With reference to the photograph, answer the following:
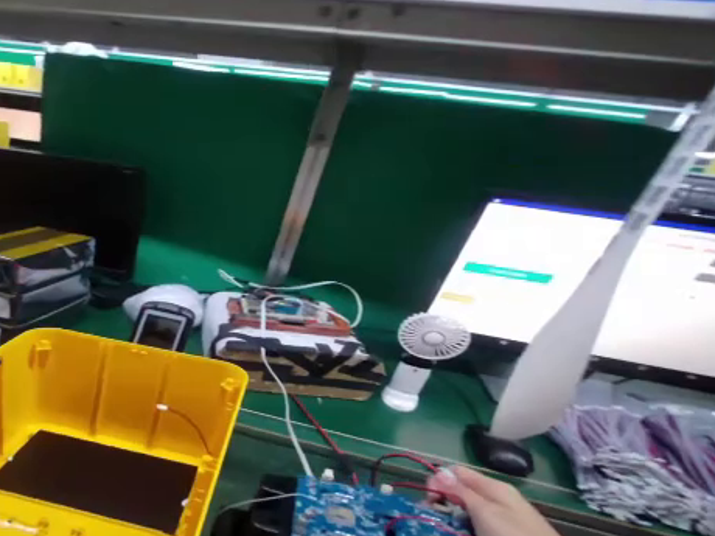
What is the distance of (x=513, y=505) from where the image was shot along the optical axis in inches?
14.75

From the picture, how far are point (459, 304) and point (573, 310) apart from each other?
1.469 feet

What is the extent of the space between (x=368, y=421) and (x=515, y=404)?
39.2cm

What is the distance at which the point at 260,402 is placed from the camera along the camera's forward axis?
67.8 centimetres

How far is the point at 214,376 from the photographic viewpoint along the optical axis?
471 mm

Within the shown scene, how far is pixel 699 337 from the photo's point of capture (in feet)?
2.97

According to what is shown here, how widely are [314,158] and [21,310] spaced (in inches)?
23.29

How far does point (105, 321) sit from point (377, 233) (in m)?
0.64

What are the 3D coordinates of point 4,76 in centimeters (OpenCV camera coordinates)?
(-282.3, -212.9, 346.2)

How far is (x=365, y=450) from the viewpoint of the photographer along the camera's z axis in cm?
65.6

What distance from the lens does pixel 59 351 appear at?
0.45 metres

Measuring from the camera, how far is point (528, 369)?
1.524 ft

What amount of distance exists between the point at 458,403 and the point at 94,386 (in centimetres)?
59.1

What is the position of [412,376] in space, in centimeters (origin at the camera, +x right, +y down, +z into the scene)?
(7.5, 21.6, 78.3)

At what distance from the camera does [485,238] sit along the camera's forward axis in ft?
2.68

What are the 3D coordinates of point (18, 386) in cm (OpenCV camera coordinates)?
(-36.9, 17.6, 45.6)

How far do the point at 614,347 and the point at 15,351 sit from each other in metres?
0.87

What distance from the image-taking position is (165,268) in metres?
1.05
